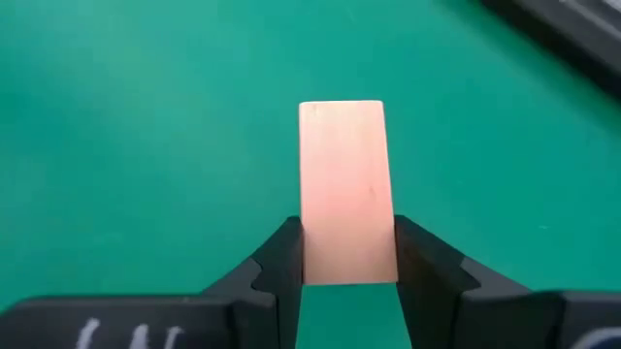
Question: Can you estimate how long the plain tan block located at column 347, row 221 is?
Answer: Approx. 2.3 inches

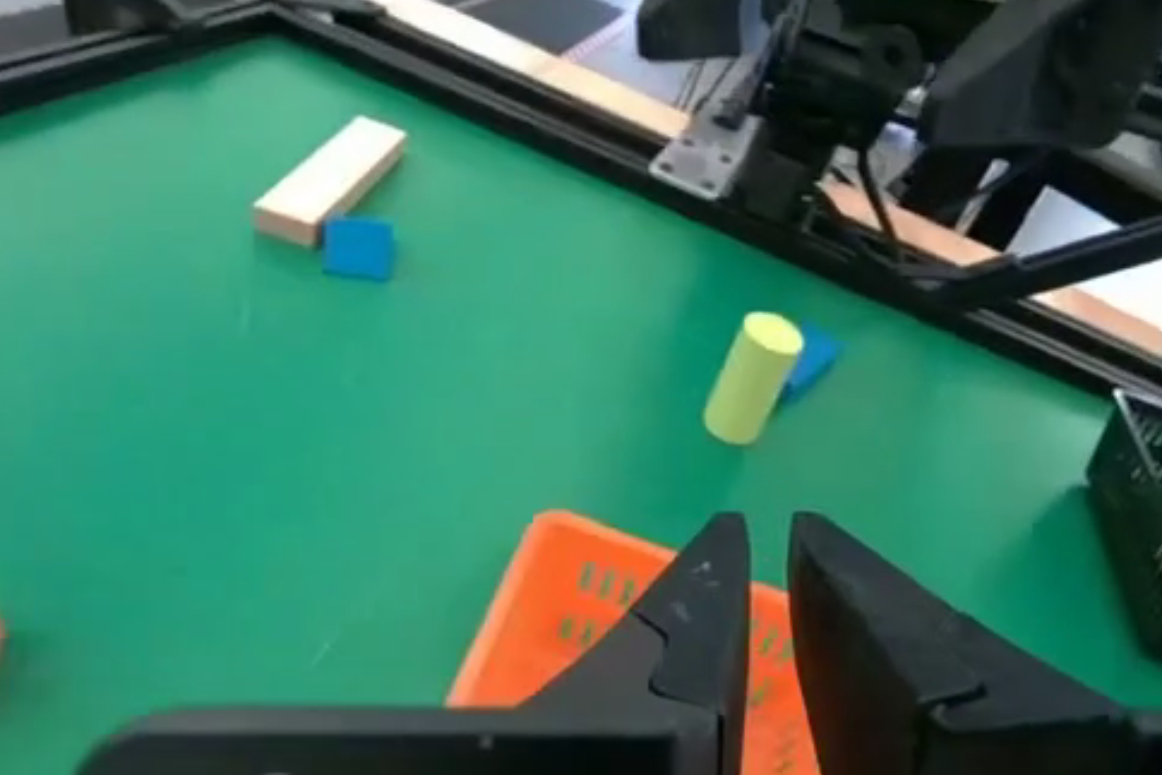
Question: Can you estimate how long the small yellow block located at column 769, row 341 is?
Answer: Approx. 2.6 inches

